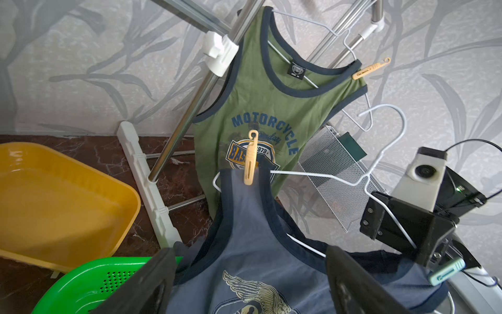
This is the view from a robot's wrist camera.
[request] Say whether the green basket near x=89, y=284 is less than 0.1 m from the pincer tips. Answer in JSON.
[reply] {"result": false}
[request] Along the tool's pointing axis, how far past the tip is the yellow tray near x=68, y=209 in meters? Answer in JSON.
[reply] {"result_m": 0.205}
[request] Camera view: the yellow tray left or right of the gripper? Answer in JSON.
[reply] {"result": "left"}
